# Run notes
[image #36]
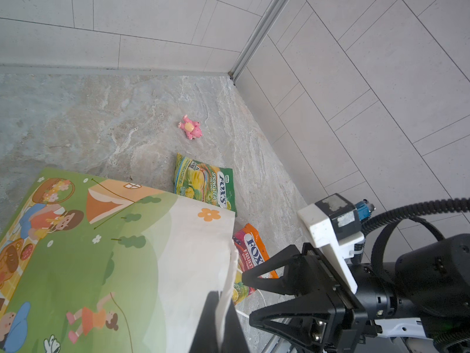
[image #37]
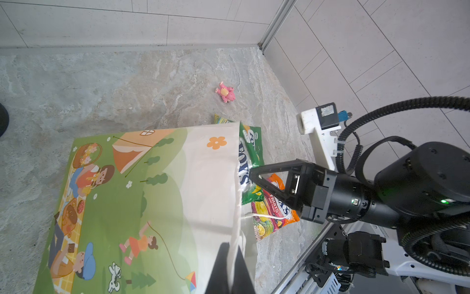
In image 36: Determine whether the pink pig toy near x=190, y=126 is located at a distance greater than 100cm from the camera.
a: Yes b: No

b

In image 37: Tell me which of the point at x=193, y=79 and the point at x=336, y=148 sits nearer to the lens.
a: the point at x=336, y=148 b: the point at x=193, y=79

a

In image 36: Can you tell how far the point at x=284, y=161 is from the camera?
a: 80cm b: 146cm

a

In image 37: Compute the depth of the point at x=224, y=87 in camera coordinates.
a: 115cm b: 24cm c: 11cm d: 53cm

d

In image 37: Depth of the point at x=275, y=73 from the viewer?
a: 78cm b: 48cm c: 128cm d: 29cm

a

